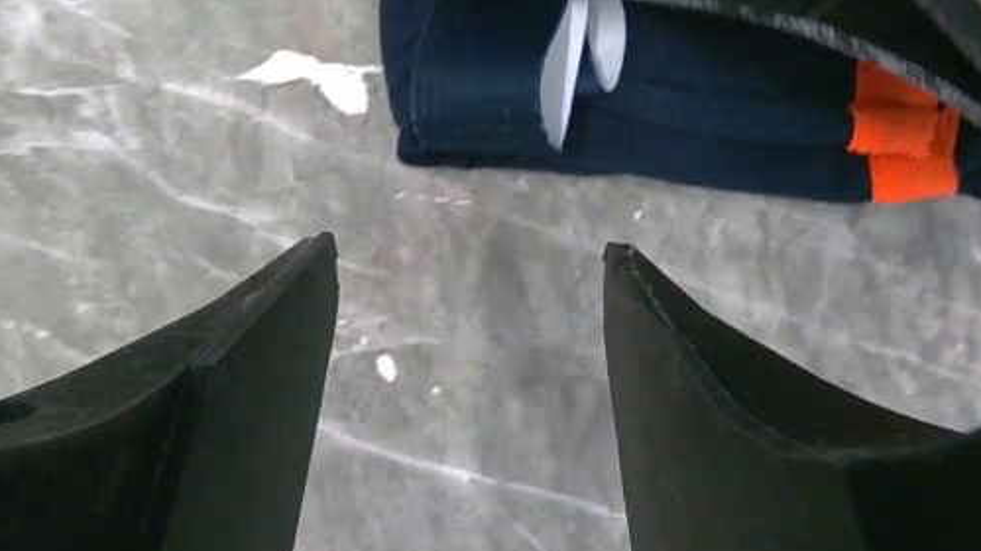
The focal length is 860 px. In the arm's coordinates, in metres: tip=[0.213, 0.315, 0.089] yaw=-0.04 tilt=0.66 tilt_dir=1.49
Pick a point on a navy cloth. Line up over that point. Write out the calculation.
Navy cloth: at (728, 107)
Where the gripper would land: (468, 168)
Error right in the image ≈ 0.061 m
Error up in the image ≈ 0.017 m
Image right, in the arm's axes = (cos(yaw), sin(yaw)) = (cos(-0.04), sin(-0.04)) = (0.999, -0.040)
Image up, in the arm's axes = (-sin(yaw), cos(yaw)) = (0.040, 0.999)
Move = error right × image right + error up × image up = 0.061 × (0.999, -0.040) + 0.017 × (0.040, 0.999) = (0.062, 0.015) m
Goal = tip + move = (0.213, 0.315) + (0.062, 0.015) = (0.275, 0.330) m
Distance to move = √(0.062² + 0.015²) = 0.064 m
Lined up to begin with (within 0.02 m)? 0.064 ≥ 0.02, so no
